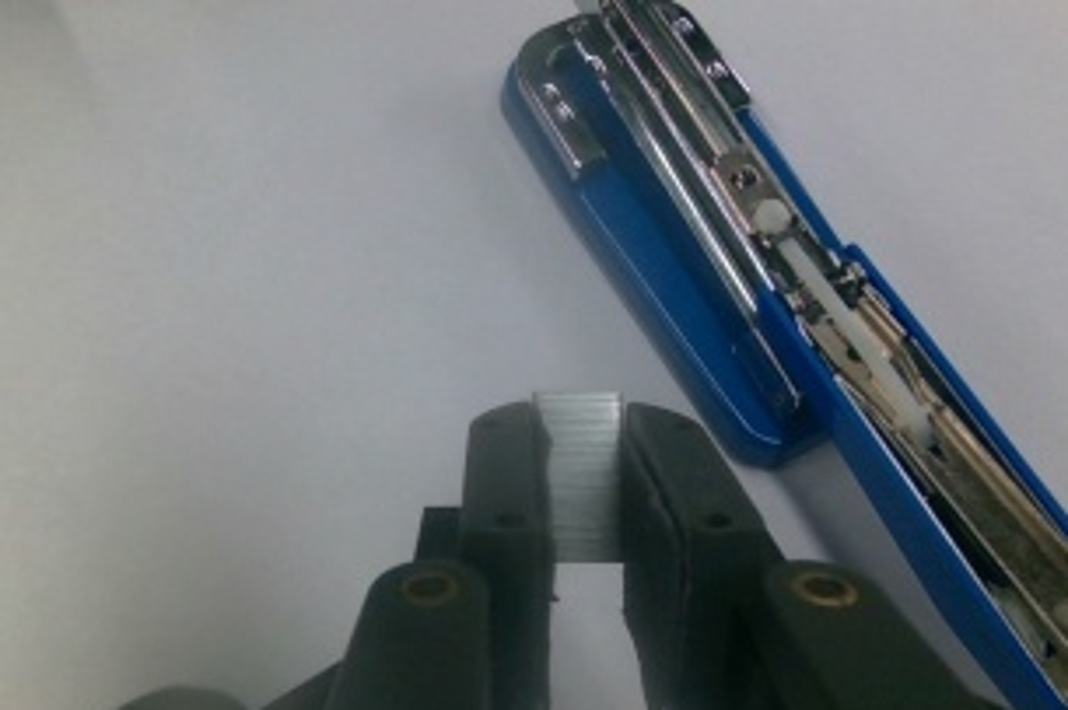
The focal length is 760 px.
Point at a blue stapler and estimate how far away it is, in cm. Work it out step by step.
Location: (807, 361)
Edges: (760, 464), (927, 337)
Apparent size = sqrt((927 - 760)^2 + (464 - 337)^2) = 210 px
Real size ≈ 4.4 cm
Depth = focal length * real size / apparent size = 760 * 4.4 / 210 = 15.9 cm
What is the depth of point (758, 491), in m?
0.178
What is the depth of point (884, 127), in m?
0.213
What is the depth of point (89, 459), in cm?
18.4
